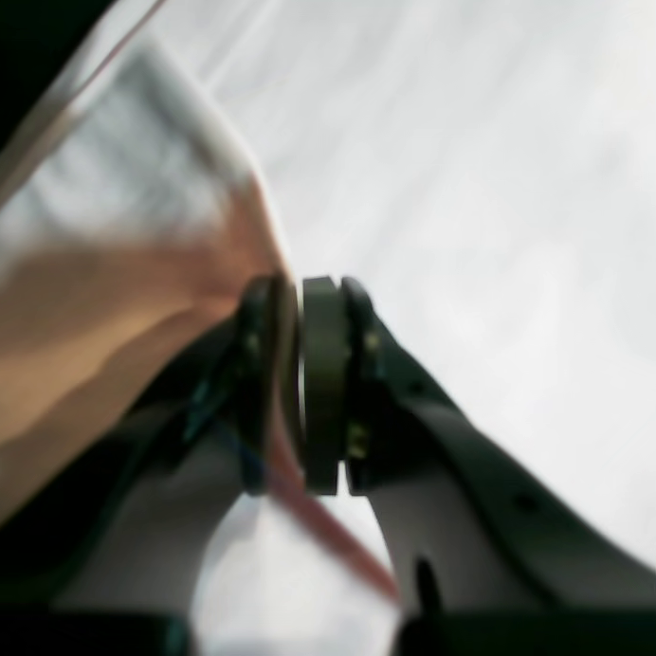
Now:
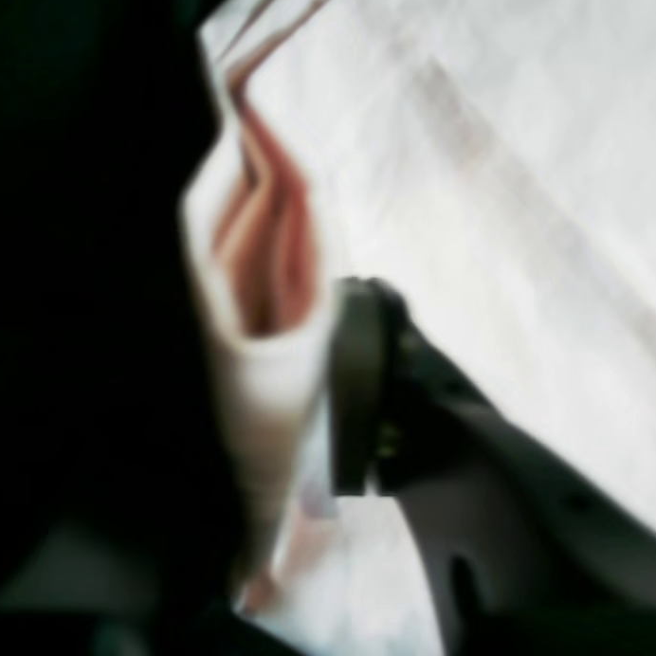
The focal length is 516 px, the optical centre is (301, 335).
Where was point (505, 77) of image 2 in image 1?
[329, 165]
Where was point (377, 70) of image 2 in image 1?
[189, 177]
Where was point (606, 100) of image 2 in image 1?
[440, 173]
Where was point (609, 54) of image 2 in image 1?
[442, 127]
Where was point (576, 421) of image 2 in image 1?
hidden
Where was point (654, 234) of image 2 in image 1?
[495, 304]
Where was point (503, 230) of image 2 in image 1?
hidden
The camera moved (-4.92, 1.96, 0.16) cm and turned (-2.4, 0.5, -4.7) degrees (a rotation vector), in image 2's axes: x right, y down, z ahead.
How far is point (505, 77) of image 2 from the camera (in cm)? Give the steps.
Same point in image 1: (329, 165)
Lens distortion: small
Without the rotation = (329, 165) rotated by (2.4, -0.5, 4.7) degrees = (340, 144)
Disparity in x = 340 − 505 = -165 px
Pixels from centre = 340 − 301 = 39 px
Depth = (focal length × move right − pixels from centre × move ahead) ÷ disparity = (516 × (-4.92) − 39 × 0.16) ÷ (-165) = (-2538.72 − 6.24) ÷ (-165) = -2544.96 ÷ (-165) = 15.4 cm
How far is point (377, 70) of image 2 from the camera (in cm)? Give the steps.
Same point in image 1: (189, 177)
Lens distortion: small
Without the rotation = (189, 177) rotated by (2.4, -0.5, 4.7) degrees = (197, 144)
Disparity in x = 197 − 377 = -180 px
Pixels from centre = 197 − 301 = -104 px
Depth = (focal length × move right − pixels from centre × move ahead) ÷ disparity = (516 × (-4.92) − (-104) × 0.16) ÷ (-180) = (-2538.72 − (-16.64)) ÷ (-180) = -2522.08 ÷ (-180) = 14.0 cm
